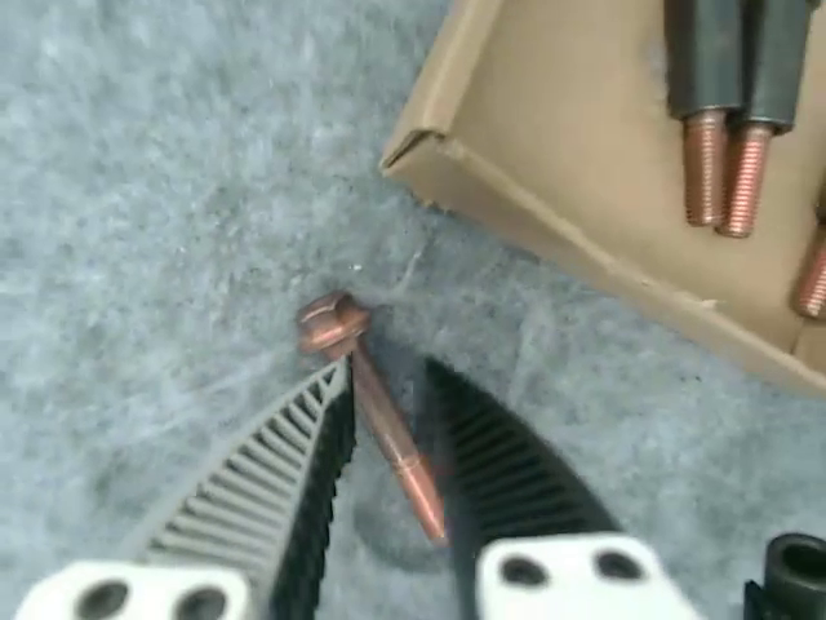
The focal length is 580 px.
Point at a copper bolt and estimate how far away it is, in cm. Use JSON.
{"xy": [755, 134], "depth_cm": 16.1}
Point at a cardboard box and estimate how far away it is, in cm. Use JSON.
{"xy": [537, 132], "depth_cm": 15.7}
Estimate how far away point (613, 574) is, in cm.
7.5
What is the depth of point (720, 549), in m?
0.178
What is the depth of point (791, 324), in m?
0.178
